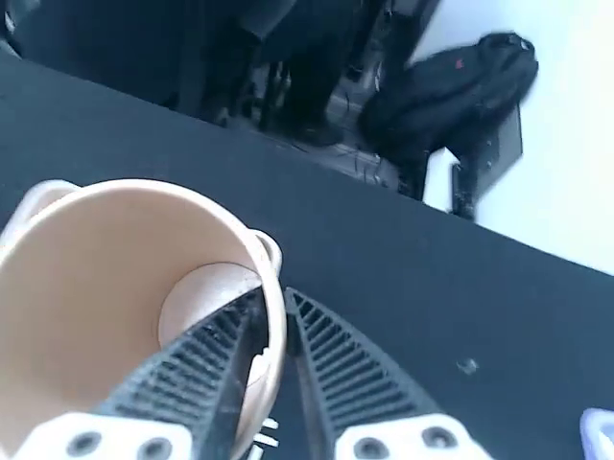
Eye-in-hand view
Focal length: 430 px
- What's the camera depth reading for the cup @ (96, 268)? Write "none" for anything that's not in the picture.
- Approx. 158mm
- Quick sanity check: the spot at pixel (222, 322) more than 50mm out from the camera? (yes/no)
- Yes
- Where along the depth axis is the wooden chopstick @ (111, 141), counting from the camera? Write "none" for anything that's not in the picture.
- none
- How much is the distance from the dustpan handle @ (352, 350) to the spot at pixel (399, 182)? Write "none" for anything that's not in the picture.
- none
